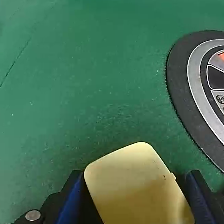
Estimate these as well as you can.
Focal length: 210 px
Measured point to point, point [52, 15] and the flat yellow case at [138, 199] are 223 mm apart.
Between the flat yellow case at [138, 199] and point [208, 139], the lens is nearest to the flat yellow case at [138, 199].
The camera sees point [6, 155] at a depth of 127 mm.
